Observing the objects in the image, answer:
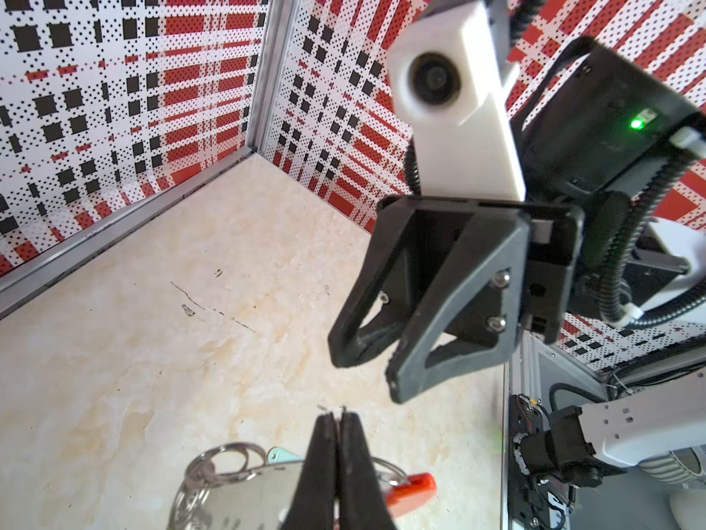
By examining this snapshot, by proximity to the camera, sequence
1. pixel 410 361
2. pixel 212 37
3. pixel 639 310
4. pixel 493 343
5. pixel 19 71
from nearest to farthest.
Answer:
pixel 410 361 → pixel 493 343 → pixel 639 310 → pixel 19 71 → pixel 212 37

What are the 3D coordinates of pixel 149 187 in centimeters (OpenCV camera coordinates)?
(-36.7, -13.1, 51.5)

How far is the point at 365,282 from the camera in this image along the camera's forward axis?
127 mm

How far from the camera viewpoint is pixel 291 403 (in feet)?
1.387

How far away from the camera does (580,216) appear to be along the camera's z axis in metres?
0.131

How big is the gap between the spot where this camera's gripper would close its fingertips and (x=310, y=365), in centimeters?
38.7

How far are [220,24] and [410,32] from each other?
495 millimetres

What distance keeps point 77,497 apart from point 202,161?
525mm

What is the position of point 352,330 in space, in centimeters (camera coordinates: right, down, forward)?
(0.0, 2.4, 12.0)

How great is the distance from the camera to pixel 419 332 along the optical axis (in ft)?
0.341

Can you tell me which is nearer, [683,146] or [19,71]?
[683,146]

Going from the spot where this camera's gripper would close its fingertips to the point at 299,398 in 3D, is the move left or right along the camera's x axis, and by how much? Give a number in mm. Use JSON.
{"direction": "left", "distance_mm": 72}

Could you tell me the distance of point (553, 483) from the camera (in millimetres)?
525

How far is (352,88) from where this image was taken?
59.0 centimetres

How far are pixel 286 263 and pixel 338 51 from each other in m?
0.387

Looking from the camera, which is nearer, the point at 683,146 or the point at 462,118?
the point at 462,118

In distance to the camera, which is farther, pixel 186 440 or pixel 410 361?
pixel 186 440

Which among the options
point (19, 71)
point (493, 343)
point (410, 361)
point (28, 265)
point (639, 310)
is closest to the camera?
point (410, 361)

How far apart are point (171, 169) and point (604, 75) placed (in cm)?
61.7

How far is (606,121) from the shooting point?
15.9cm

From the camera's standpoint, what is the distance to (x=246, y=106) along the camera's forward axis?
0.636 metres

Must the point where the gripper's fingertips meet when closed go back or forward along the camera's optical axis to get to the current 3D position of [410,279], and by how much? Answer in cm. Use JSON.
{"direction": "forward", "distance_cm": 6.4}

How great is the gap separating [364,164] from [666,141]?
55.8cm

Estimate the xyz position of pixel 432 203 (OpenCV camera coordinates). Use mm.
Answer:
(41, -30, 157)

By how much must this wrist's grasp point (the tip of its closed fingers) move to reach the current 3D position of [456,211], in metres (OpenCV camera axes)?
(0.054, -0.073, 0.048)

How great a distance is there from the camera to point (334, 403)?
1.475 feet

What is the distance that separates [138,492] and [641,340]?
0.932 metres
